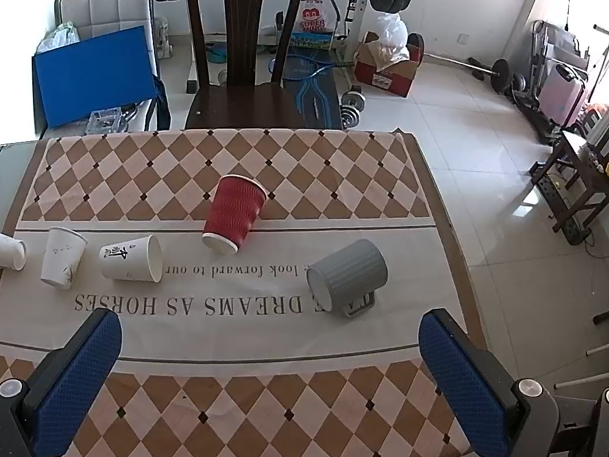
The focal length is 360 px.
Suppose the red cup at column 239, row 201 gets packed so it sits right over the grey mug at column 345, row 281. In the photo, does the red cup at column 239, row 201 move left or right? right
Tracing a straight line with your finger from the red cup at column 239, row 201 toward the grey mug at column 345, row 281, do you move left or right? right
